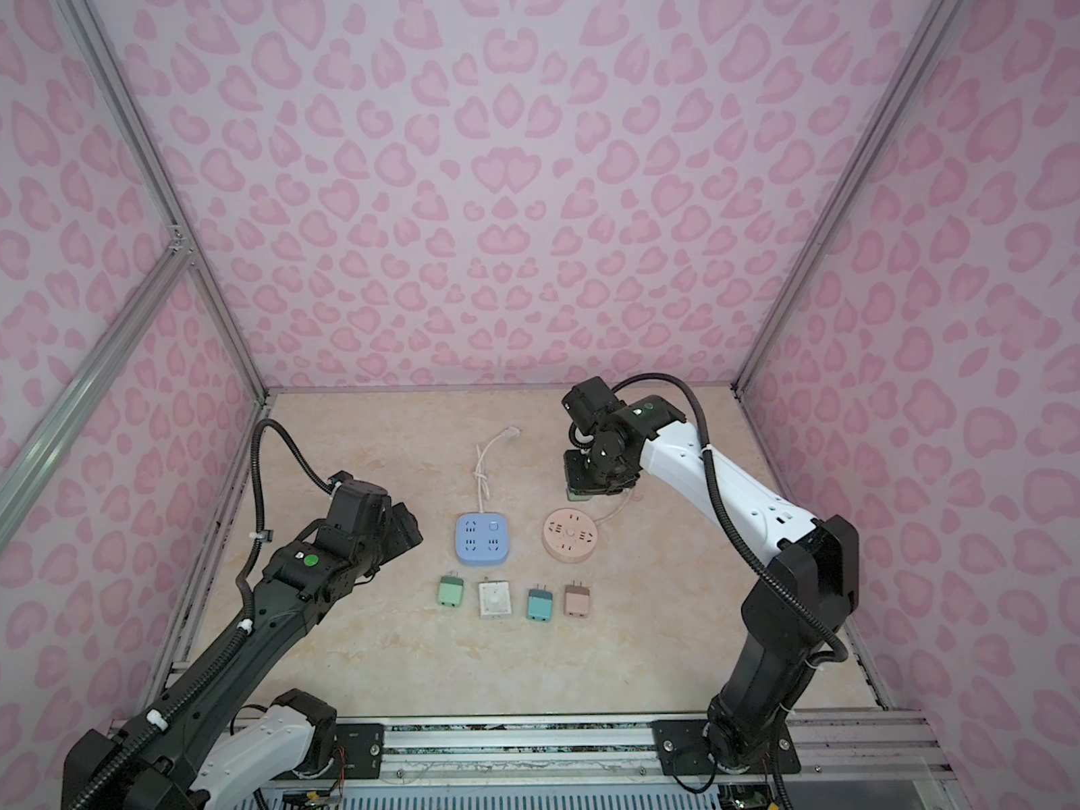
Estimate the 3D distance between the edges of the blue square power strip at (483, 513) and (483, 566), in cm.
9.8
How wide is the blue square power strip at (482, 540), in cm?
10.0
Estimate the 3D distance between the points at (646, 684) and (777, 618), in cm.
41.0
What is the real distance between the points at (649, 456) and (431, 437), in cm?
64.0
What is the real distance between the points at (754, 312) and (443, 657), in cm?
95.9
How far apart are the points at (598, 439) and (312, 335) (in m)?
0.779
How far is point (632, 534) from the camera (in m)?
0.974
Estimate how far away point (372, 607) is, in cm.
89.3
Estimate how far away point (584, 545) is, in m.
0.941
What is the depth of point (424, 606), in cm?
89.3
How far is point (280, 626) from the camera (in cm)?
49.8
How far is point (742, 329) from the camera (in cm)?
114.0
